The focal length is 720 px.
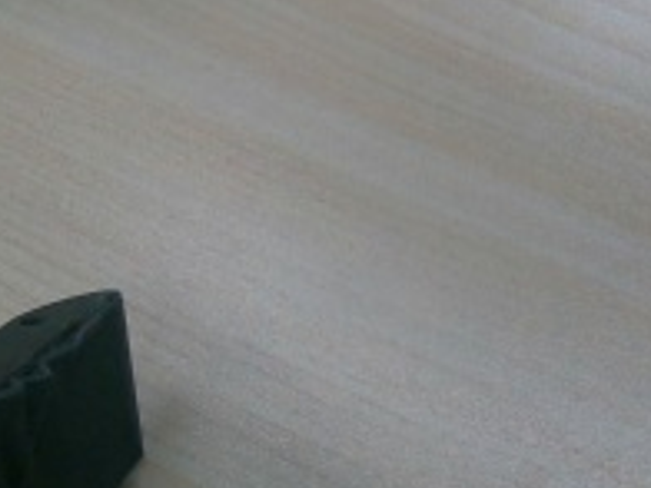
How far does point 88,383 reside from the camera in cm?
7.9

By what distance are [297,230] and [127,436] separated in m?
0.041

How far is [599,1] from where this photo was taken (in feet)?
0.434

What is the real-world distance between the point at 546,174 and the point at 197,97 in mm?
62

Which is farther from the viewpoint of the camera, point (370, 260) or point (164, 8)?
point (164, 8)

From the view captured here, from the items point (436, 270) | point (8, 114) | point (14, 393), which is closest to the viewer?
point (14, 393)

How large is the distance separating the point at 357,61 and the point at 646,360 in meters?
0.071

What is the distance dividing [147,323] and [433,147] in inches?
2.11

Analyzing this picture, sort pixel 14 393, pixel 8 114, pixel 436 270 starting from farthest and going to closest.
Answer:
pixel 8 114 > pixel 436 270 > pixel 14 393

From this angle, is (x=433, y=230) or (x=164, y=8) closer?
(x=433, y=230)

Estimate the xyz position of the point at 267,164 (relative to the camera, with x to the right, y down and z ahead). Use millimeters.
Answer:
(-9, -13, 123)

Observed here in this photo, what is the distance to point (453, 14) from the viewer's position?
13.4 cm

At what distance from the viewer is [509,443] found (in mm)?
99

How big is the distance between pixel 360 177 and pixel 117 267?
0.134 feet

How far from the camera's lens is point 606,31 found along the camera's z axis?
5.03 inches

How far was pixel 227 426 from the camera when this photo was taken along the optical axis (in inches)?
4.16

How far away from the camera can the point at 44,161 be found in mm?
128

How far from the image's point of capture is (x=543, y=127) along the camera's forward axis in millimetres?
120

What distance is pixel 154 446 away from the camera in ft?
0.347

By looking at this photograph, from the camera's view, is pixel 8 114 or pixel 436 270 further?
pixel 8 114

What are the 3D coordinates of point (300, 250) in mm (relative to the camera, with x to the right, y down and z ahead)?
(-3, 1, 115)

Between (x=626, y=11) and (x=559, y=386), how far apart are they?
7.5 centimetres

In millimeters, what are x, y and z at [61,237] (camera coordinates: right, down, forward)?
(-42, -1, 121)
